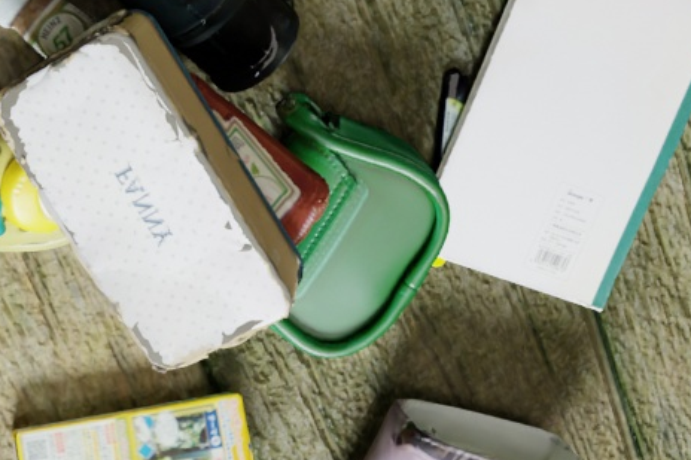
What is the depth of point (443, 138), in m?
0.824
